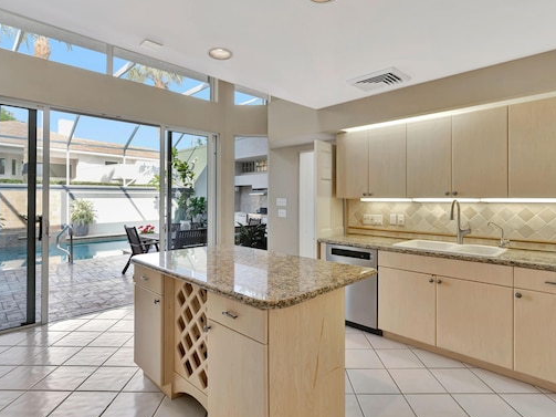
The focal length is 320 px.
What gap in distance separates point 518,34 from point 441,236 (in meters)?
1.82

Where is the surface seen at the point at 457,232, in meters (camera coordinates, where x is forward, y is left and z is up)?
(3.07, -1.70, -0.23)

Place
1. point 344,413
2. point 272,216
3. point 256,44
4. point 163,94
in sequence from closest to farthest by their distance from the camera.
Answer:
point 344,413 < point 256,44 < point 163,94 < point 272,216

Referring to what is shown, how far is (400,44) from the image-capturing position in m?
2.21

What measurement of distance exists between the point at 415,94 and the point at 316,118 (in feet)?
3.75

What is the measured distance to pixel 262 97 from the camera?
16.4 ft

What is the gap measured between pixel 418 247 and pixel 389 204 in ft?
2.15

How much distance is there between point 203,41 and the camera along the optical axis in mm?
2165

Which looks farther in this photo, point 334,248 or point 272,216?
point 272,216

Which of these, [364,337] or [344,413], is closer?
[344,413]

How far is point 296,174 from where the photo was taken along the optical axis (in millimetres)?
4826

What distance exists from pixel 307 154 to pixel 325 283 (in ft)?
11.1

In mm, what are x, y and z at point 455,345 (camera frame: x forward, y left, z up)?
(2606, -1423, -1094)

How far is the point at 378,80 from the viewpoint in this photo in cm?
282

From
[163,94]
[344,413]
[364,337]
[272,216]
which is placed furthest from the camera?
[272,216]

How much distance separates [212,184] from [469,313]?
347 cm

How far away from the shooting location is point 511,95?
2.46m

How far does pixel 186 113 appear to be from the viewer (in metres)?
4.30

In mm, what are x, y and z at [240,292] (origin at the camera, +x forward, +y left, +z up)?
(1491, 174, -387)

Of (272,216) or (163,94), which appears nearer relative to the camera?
(163,94)

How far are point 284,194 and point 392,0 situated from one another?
11.0ft

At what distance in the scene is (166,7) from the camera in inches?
70.0

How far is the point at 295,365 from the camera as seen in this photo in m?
1.53
